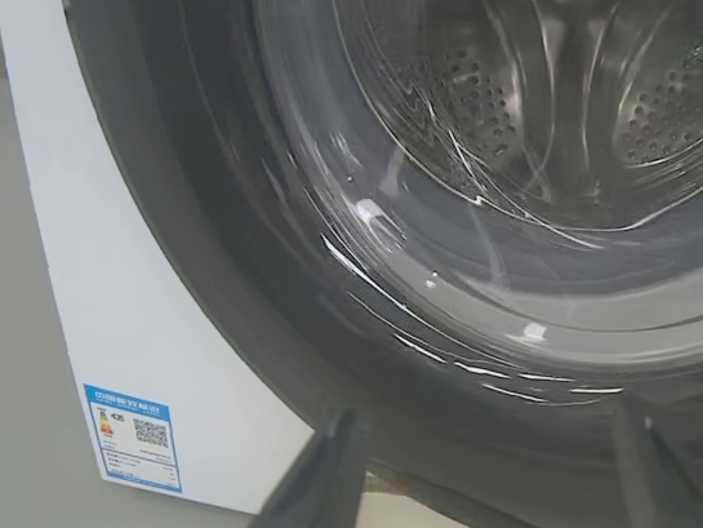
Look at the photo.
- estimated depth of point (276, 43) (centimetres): 37
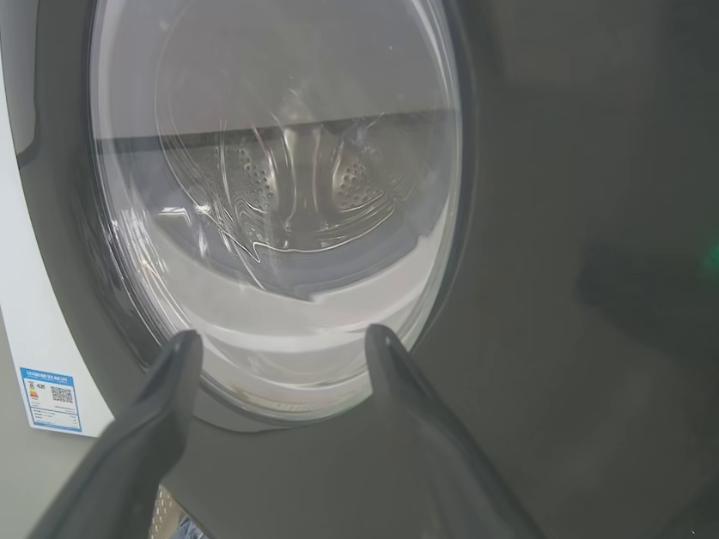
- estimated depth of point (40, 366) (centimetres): 46
